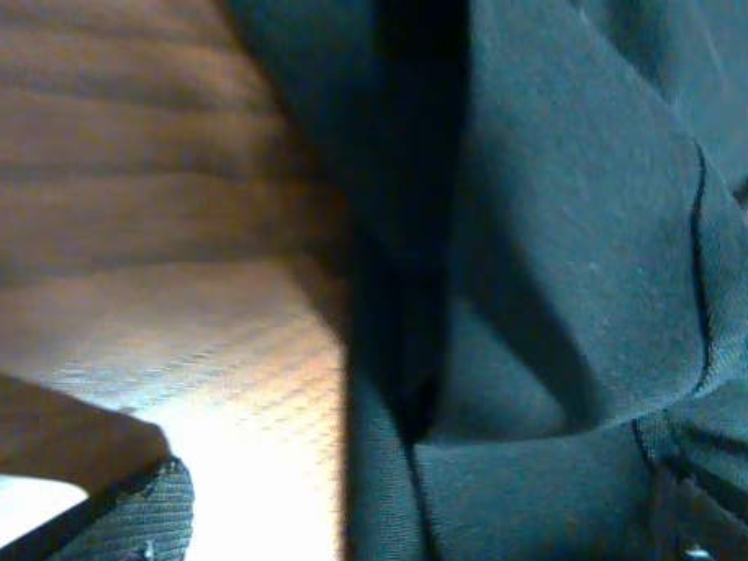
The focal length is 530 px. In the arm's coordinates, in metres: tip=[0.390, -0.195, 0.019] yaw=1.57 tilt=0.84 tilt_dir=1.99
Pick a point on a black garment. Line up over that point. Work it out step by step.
Black garment: pixel (539, 131)
Spot straight below the gripper: (301, 431)
Gap right in the picture ≈ 0.022 m
Gap up in the picture ≈ 0.062 m
Picture right, in the arm's axes = (cos(yaw), sin(yaw)) = (cos(1.57), sin(1.57)) = (0.001, 1.000)
Picture up, in the arm's axes = (-sin(yaw), cos(yaw)) = (-1.000, 0.001)
Move = gap right * picture right + gap up * picture up = 0.022 * (0.001, 1.000) + 0.062 * (-1.000, 0.001) = (-0.062, 0.022) m
Target = tip + move = (0.390, -0.195) + (-0.062, 0.022) = (0.328, -0.173) m
Distance to move = sqrt((-0.062)^2 + 0.022^2) = 0.066 m
Lined up before the move (within 0.02 m)? 0.066 >= 0.02, so no
